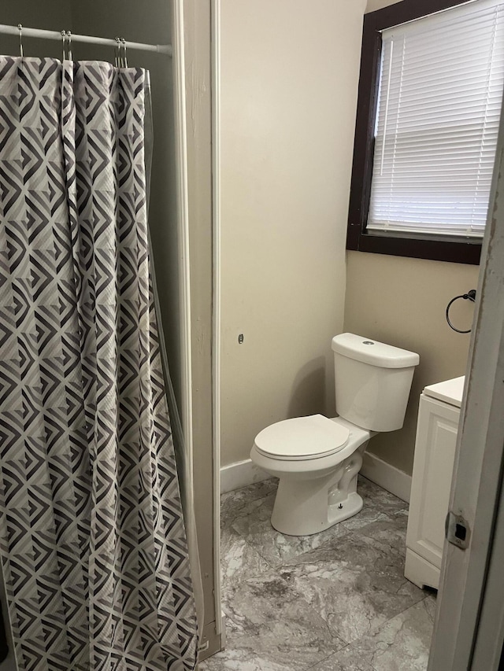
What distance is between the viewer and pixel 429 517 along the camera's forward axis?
6.37 feet

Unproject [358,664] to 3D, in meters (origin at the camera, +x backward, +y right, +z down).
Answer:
(-1.70, 0.34, 1.04)

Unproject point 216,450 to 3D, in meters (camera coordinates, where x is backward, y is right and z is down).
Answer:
(-1.63, -0.11, 0.35)

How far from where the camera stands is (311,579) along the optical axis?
208 centimetres

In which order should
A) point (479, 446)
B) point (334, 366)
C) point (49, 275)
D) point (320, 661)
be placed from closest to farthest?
point (479, 446), point (49, 275), point (320, 661), point (334, 366)

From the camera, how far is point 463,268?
2.22m

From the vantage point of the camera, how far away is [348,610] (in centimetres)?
192

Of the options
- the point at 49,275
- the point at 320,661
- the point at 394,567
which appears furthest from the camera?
the point at 394,567

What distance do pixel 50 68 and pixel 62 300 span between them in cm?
53

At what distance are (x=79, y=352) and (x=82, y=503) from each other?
42cm

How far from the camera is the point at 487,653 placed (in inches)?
24.4

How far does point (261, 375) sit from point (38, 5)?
1.80 meters

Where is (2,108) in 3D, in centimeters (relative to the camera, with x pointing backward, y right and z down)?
(-121, -56, -51)

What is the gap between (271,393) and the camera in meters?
2.71

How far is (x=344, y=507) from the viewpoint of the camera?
2.48m

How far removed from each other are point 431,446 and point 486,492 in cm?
139

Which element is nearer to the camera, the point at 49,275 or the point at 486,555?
the point at 486,555

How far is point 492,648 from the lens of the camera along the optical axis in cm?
61

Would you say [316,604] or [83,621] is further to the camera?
[316,604]

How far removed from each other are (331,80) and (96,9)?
1.13 meters

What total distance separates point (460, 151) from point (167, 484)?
1747mm

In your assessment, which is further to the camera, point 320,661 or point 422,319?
point 422,319

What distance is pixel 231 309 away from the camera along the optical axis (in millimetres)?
2477
